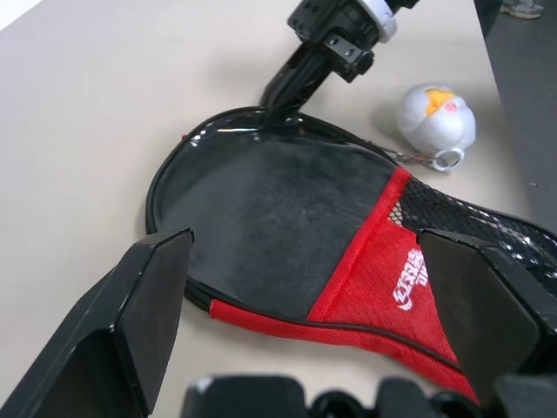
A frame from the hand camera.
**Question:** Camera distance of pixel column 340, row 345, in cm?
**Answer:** 18.0 cm.

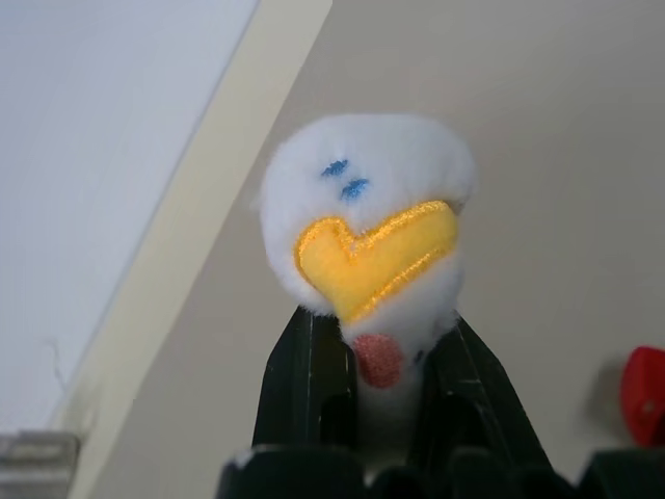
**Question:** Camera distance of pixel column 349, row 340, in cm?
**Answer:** 6.4 cm.

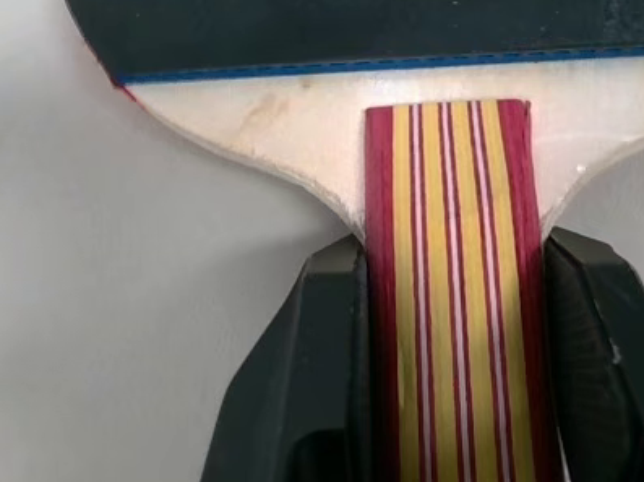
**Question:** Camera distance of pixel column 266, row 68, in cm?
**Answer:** 10.2 cm.

